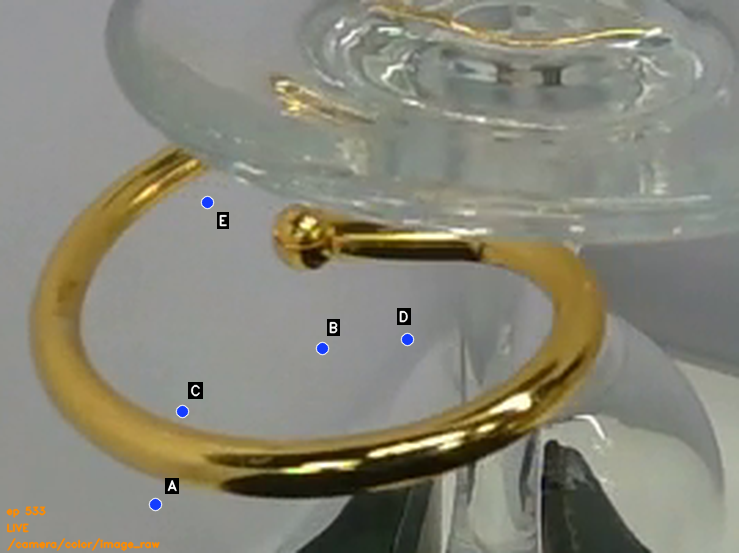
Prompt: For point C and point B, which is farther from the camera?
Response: point B

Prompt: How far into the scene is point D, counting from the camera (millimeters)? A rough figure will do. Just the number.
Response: 599

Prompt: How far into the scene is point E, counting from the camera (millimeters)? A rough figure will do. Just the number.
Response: 448

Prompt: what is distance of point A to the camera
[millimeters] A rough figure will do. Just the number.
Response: 462

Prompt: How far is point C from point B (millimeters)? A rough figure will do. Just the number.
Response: 93

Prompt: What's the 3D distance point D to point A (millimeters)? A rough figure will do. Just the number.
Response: 188

